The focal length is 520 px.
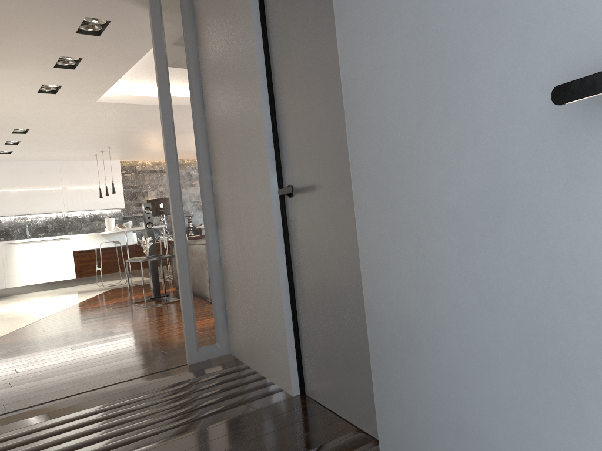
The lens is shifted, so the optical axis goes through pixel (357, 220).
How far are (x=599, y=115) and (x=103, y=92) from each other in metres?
6.19

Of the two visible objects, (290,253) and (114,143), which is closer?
(290,253)

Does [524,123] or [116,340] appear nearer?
[524,123]

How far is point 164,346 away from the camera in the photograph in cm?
384

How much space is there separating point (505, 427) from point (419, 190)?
19.6 inches

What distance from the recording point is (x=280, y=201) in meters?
2.44

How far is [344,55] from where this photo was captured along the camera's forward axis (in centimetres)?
134

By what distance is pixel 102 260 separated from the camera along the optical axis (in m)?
10.4

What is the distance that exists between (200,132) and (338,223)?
177 cm

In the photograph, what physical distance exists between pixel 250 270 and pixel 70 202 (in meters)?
9.18

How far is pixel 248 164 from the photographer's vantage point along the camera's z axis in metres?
2.69

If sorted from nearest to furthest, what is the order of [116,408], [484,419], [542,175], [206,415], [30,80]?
[542,175], [484,419], [206,415], [116,408], [30,80]

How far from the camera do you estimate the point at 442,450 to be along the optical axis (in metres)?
1.14

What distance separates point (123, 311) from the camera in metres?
5.90

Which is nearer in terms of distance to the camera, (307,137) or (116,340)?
(307,137)

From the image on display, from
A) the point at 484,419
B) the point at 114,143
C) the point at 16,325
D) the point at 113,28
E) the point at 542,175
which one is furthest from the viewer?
the point at 114,143

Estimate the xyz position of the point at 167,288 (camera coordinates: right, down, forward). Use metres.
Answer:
(-2.91, 1.04, 7.90)

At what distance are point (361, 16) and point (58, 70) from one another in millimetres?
4802

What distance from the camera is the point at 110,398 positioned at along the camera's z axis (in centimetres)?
271

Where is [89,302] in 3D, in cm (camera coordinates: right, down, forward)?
(-372, 113, 717)

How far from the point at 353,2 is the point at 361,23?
7 centimetres

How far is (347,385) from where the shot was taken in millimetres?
2049

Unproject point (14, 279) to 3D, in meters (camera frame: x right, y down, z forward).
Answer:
(-6.26, 1.09, 9.44)
